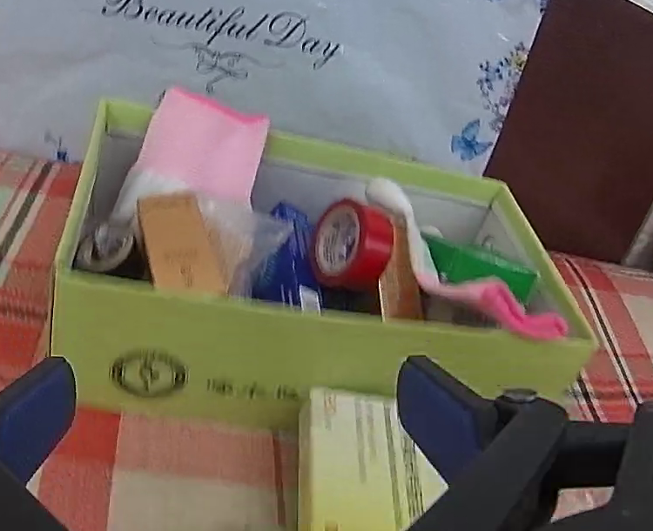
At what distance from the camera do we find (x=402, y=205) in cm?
35.6

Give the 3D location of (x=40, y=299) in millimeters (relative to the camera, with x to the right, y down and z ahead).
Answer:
(-165, 22, 350)

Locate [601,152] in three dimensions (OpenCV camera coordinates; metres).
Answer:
(0.261, -0.099, 0.563)

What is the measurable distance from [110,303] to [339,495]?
0.423 feet

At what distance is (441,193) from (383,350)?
17.9 centimetres

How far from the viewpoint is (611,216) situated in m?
0.609

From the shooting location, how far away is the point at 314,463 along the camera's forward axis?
0.279 m

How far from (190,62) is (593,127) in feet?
1.180

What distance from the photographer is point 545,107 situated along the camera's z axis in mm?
527

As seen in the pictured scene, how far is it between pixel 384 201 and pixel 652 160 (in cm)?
37.4

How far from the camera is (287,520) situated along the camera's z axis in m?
0.296

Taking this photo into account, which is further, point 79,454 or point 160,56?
point 160,56

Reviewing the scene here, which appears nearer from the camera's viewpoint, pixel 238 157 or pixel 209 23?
pixel 238 157

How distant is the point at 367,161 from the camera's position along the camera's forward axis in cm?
42.4

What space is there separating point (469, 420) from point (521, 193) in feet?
1.623

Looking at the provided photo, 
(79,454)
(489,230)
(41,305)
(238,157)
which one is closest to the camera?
(79,454)

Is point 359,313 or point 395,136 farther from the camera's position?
point 395,136

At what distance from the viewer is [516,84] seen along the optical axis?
1.672 ft

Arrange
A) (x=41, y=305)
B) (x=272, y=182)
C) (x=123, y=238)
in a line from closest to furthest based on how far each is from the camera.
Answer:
(x=123, y=238) < (x=41, y=305) < (x=272, y=182)

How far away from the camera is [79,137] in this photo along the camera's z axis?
1.562 feet

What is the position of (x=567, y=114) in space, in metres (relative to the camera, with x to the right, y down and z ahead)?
(0.216, -0.128, 0.534)

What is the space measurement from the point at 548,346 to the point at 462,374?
0.048 metres

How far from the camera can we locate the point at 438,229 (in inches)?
18.41
